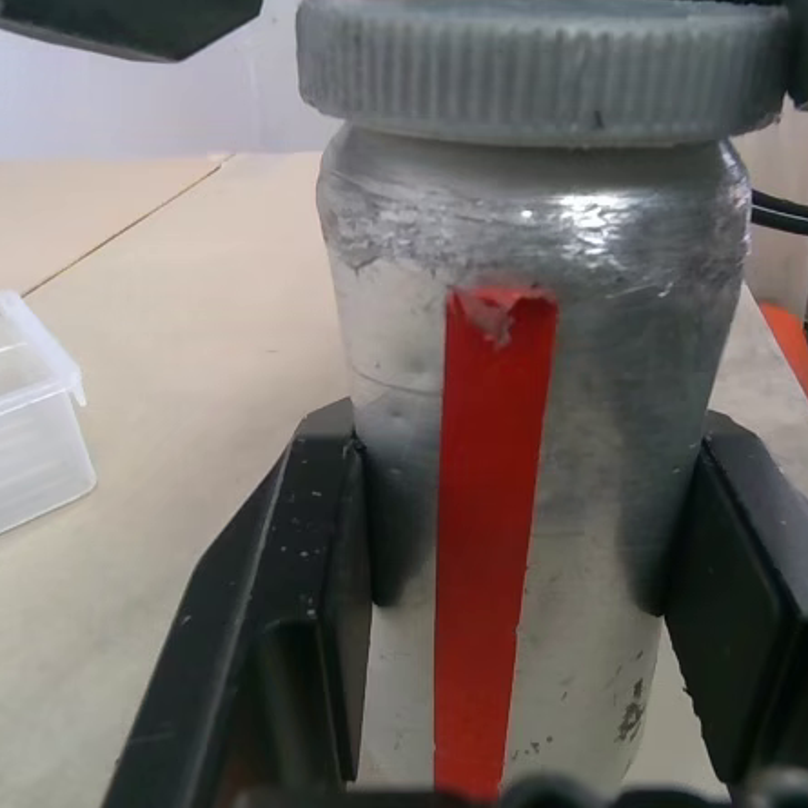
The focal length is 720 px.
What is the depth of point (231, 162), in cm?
60.1
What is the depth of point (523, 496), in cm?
6.8
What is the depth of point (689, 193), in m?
0.06
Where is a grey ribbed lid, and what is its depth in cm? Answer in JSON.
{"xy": [494, 68], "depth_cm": 5.6}
